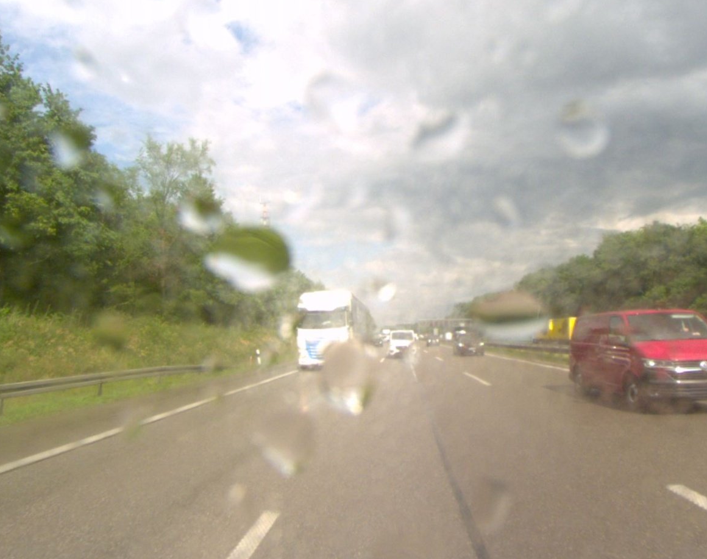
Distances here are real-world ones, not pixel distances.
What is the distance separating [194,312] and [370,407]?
35088 mm

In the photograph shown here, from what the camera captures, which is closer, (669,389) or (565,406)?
(669,389)

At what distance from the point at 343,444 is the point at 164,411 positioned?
6895 mm

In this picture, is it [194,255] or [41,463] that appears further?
[194,255]

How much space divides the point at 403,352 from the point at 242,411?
83.9 ft

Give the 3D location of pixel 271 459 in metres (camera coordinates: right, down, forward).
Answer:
(-1.11, 2.54, 7.66)

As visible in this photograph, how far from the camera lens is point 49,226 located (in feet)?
75.0

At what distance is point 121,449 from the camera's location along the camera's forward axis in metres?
8.93

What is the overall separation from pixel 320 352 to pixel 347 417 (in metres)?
15.9

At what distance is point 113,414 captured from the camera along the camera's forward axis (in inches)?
535

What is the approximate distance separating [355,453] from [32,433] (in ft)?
23.3

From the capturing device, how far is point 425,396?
47.8 feet

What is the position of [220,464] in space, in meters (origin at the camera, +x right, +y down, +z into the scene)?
(-1.78, 2.55, 7.51)

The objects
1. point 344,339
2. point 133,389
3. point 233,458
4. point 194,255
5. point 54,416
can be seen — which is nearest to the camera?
point 233,458

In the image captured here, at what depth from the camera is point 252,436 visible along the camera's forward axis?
9588 millimetres

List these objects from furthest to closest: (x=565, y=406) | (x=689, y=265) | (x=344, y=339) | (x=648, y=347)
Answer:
(x=689, y=265) → (x=344, y=339) → (x=565, y=406) → (x=648, y=347)

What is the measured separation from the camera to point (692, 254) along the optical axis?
227 ft

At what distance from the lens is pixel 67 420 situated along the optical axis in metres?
13.0

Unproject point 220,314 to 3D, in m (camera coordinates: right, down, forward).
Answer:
(-12.22, 3.61, 53.55)

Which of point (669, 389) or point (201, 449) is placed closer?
point (201, 449)

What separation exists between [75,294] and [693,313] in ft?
199

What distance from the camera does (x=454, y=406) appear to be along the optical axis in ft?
39.8

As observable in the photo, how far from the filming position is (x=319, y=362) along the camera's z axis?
1060 inches
